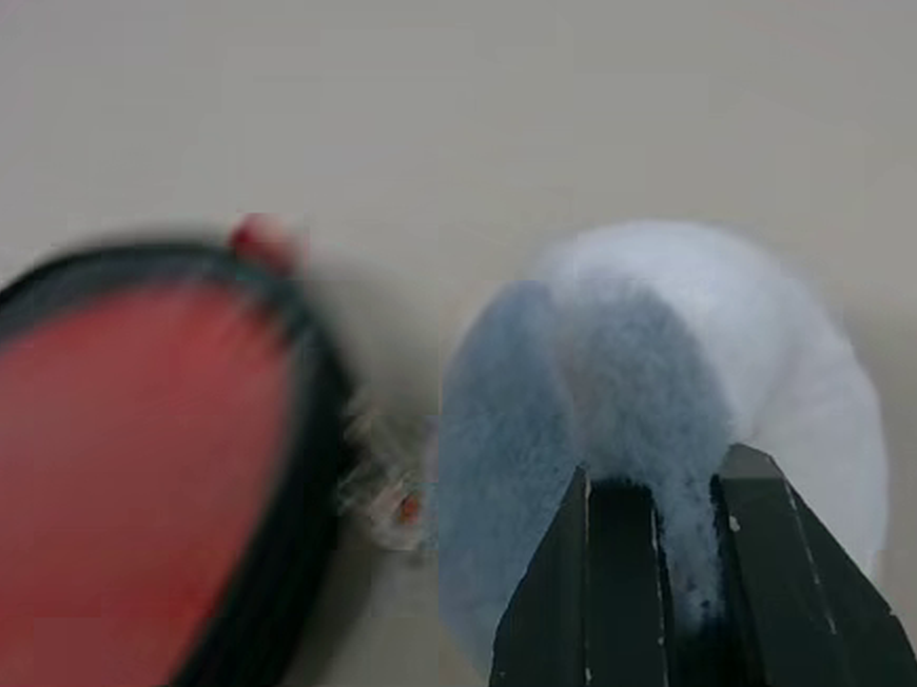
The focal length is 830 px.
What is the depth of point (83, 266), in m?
0.252
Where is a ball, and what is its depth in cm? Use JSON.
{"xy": [637, 382], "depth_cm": 8.2}
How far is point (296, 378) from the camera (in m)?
0.192
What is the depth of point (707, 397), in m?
0.081
